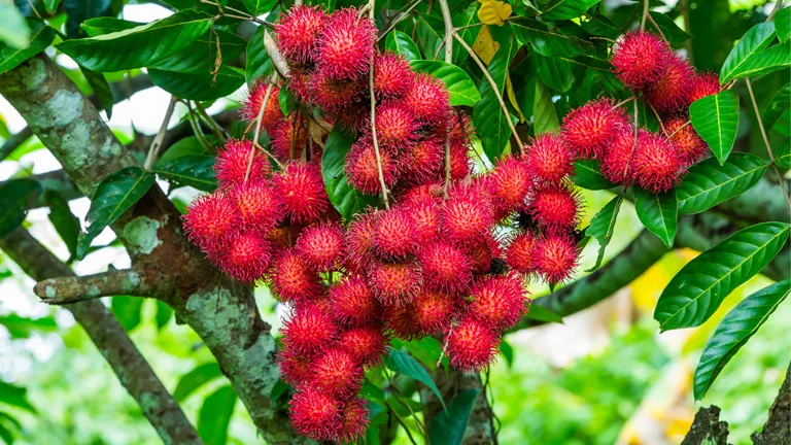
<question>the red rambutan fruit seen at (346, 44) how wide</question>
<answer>~4.1 cm</answer>
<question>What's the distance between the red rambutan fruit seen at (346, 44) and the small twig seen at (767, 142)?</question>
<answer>~36.1 cm</answer>
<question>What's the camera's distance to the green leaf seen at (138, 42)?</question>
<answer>~108.4 cm</answer>
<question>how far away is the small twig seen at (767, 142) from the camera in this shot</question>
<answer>~108.4 cm</answer>
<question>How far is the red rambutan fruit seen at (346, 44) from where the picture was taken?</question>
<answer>~96.7 cm</answer>
